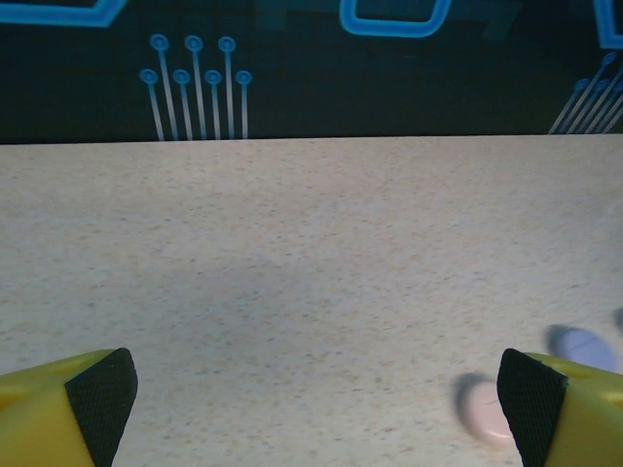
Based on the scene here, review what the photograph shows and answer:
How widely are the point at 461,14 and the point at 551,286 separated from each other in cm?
33.8

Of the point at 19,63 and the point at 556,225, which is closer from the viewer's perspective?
the point at 19,63

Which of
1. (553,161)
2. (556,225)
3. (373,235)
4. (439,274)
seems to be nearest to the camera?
(439,274)

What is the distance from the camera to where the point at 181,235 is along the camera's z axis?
397mm

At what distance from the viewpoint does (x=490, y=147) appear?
57.8cm

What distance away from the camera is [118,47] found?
41.5 centimetres

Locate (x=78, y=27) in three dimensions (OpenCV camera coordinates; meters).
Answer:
(-0.246, -0.216, 0.395)

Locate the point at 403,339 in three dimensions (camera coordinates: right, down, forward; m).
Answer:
(0.084, 0.096, 0.344)

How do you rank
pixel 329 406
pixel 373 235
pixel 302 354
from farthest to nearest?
pixel 373 235
pixel 302 354
pixel 329 406

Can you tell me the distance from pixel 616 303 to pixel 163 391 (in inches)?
17.88

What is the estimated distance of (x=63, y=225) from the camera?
0.39 m

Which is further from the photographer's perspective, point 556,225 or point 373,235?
point 556,225

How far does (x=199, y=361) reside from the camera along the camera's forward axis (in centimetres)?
31.0

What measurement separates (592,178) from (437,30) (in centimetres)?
31.9

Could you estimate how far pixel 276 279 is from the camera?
37.2 cm

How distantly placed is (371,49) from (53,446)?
0.50m

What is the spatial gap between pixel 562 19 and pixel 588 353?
0.42m

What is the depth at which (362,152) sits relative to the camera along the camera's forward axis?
53.2cm

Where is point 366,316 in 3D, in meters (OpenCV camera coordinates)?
(0.052, 0.078, 0.355)

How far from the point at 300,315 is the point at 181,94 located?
31.3 centimetres

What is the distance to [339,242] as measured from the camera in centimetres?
41.4

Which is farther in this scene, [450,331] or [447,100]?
[447,100]

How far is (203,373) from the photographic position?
0.30 meters
